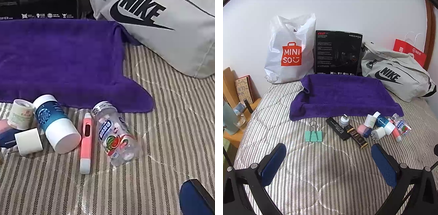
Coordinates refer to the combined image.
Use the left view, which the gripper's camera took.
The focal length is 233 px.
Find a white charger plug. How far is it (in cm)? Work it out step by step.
Location: (28, 142)
Opposite edges: (25, 130), (32, 154)
Size in pixels = sqrt((32 - 25)^2 + (154 - 130)^2) = 25 px
True size: about 2.8 cm
Depth = focal length * true size / size in pixels = 233 * 2.8 / 25 = 26.1 cm
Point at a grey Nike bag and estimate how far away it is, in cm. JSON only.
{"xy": [185, 10], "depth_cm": 31.6}
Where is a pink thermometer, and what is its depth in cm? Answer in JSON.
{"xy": [87, 143], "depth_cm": 27.3}
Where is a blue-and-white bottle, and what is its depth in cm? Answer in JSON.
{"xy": [55, 126], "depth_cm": 26.9}
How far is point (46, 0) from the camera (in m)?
0.48
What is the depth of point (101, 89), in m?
0.31
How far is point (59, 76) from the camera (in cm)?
37.3
